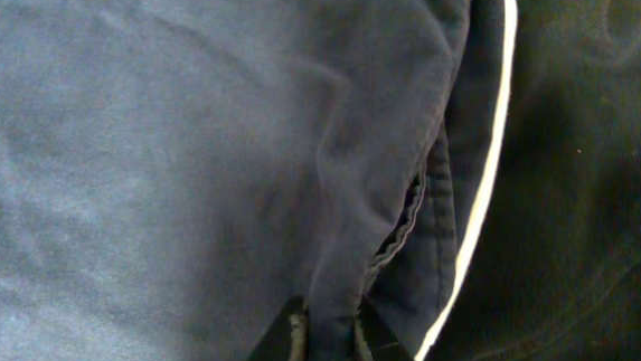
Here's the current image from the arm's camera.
I need to know if pixel (144, 192) is closer than 70 millimeters to the camera. Reply YES or NO.
=> NO
In the actual world, pixel (144, 192) is how far from pixel (604, 120)? Answer in a sentence.
=> It comes to 146 millimeters.
i need the depth for pixel (18, 12)
Tell me briefly.
=> Roughly 126 millimeters from the viewpoint.
